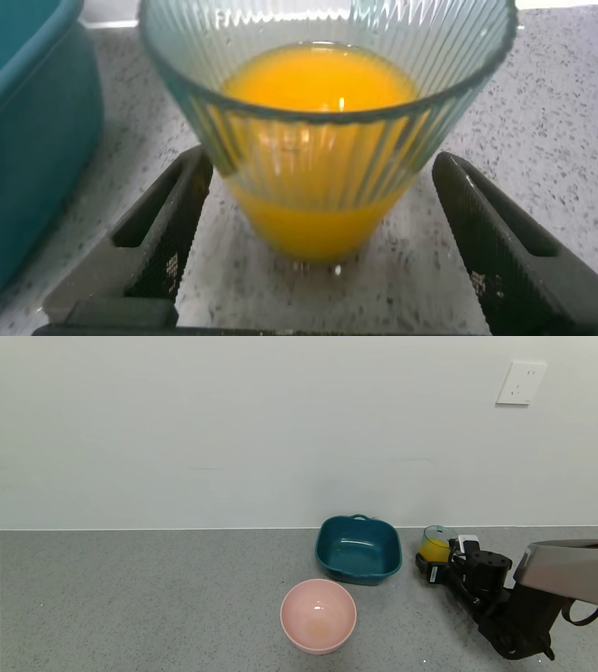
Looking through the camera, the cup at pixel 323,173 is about 65mm away.
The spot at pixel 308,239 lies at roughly 107mm from the camera.
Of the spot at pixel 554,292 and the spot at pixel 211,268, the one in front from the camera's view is the spot at pixel 554,292.
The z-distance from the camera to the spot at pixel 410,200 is 159mm.
